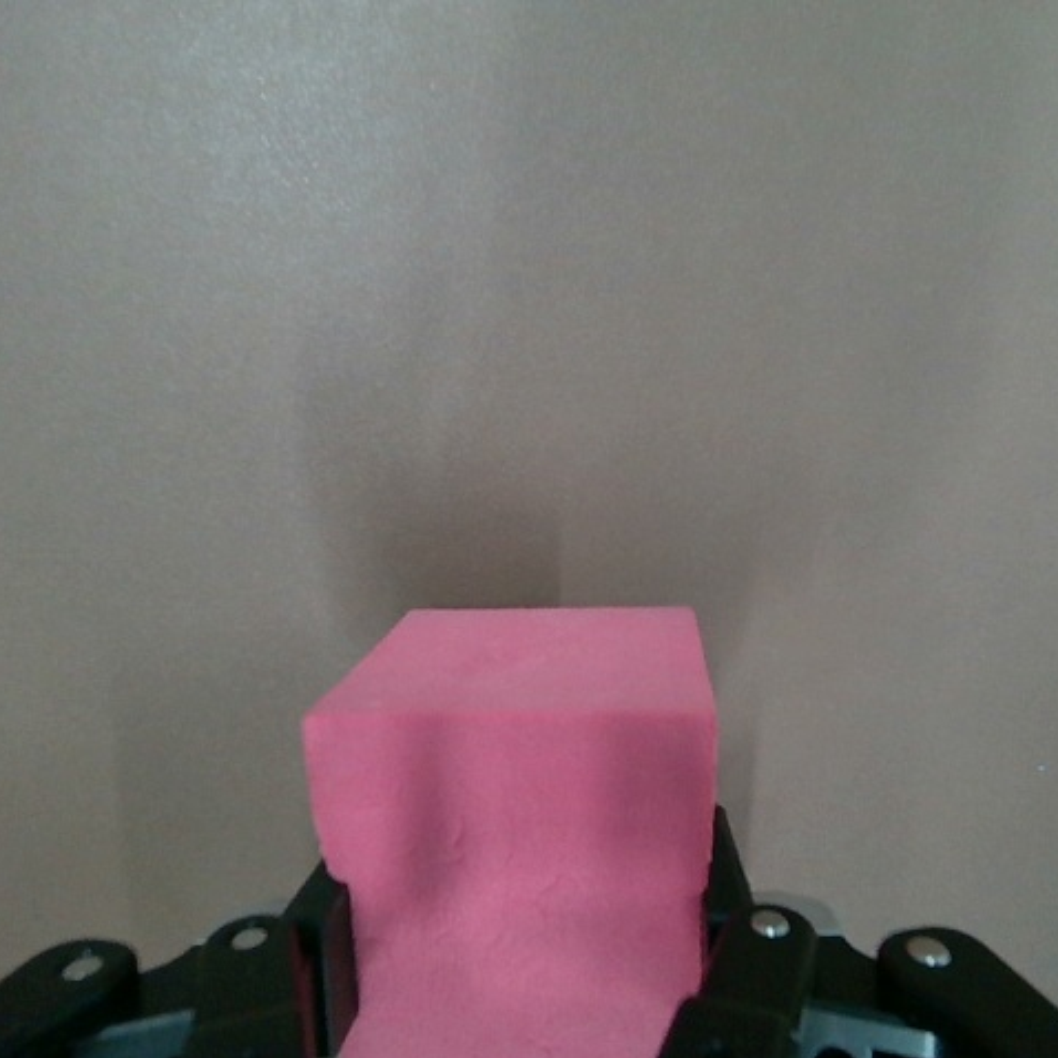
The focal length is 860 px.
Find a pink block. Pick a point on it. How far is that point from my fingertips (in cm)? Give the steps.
Where the fingertips would meet: at (537, 846), depth ≈ 16.4 cm
Pink block: at (512, 762), depth ≈ 11.8 cm
Forward = object depth − fingertip depth = 11.8 − 16.4 = -4.6 cm
Right of the fingertips ≈ 0.0 cm
Down from the fingertips ≈ -2.8 cm
Distance = √(forward² + right² + down²) = √((-4.6)² + 0.0² + (-2.8)²) = 5.4 cm
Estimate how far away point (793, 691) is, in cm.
20.5
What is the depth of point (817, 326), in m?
0.189
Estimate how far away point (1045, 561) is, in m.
0.206
